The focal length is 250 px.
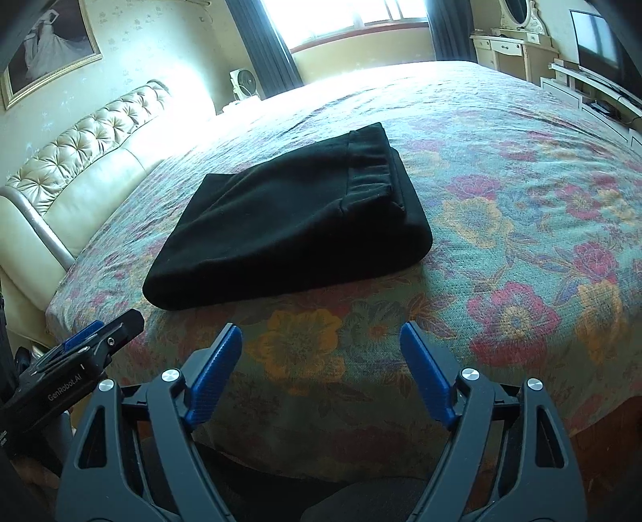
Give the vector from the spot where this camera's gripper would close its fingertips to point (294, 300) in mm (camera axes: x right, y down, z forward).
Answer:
(-21, -9, 48)

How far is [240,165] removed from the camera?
17.43 inches

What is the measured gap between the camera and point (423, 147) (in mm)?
270

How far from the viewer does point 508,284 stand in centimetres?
12.4

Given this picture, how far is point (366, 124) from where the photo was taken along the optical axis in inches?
15.04

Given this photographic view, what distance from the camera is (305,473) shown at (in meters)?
0.10

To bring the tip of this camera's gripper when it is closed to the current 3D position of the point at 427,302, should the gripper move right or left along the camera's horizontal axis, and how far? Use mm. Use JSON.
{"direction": "right", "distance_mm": 64}

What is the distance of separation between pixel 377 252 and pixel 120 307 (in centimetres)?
34.6

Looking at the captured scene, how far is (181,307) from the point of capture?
21.1cm

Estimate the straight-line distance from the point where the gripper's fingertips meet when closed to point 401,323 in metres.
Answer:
0.05

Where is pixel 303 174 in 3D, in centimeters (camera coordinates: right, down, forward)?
(-1.8, -8.7, 23.7)

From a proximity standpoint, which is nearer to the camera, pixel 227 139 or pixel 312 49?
pixel 227 139

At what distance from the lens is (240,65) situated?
214.3 centimetres

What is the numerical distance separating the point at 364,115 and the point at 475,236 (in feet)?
1.26

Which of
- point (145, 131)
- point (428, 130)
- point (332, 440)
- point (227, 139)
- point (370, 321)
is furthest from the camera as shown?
point (145, 131)

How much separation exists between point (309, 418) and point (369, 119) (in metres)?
0.46

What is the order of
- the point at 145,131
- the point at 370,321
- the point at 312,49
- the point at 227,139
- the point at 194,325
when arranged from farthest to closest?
1. the point at 312,49
2. the point at 145,131
3. the point at 227,139
4. the point at 194,325
5. the point at 370,321

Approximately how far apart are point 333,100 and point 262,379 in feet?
2.36

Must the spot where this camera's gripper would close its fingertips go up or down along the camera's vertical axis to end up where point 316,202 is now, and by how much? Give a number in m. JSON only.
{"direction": "up", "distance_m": 0.085}

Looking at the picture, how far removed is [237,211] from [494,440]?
0.27m

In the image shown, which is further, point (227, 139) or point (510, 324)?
point (227, 139)

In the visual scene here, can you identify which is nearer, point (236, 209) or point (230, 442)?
point (230, 442)

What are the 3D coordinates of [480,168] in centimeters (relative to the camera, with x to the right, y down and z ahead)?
(16.8, -9.9, 20.9)

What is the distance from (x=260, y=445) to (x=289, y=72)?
10.196ft

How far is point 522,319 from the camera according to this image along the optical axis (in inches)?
4.18

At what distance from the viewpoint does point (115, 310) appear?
0.863 feet

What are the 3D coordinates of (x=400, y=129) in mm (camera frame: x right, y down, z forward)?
(121, -204, 329)
